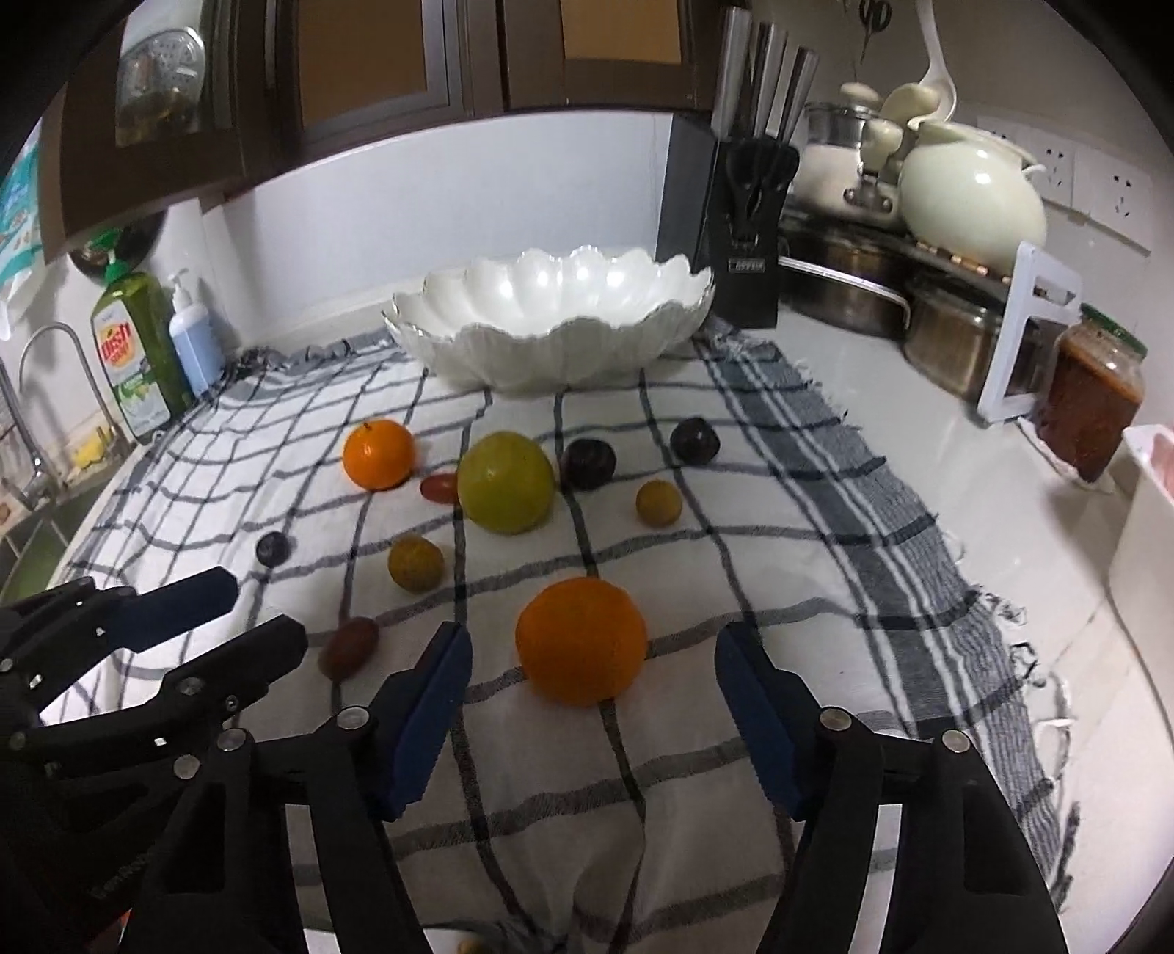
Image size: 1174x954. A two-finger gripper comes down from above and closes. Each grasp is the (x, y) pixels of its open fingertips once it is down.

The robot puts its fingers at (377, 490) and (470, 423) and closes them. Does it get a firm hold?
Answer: No

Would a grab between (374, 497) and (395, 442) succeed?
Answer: Yes

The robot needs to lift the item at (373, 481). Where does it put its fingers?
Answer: [[346, 508], [436, 435]]

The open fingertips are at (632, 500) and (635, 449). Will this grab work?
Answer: No

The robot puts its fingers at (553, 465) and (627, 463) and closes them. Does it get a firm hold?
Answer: Yes

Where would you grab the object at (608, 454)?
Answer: [[554, 465], [622, 483]]

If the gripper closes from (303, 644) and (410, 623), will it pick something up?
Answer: Yes

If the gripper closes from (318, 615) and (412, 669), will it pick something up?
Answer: Yes

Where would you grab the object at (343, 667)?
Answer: [[312, 619], [409, 677]]

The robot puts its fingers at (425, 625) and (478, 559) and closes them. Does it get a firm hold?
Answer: No

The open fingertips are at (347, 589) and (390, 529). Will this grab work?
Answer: No

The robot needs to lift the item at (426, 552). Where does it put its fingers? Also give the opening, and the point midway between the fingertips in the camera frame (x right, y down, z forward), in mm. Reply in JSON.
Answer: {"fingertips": [[395, 607], [440, 542]], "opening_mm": 41, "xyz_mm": [-80, 31, 195]}

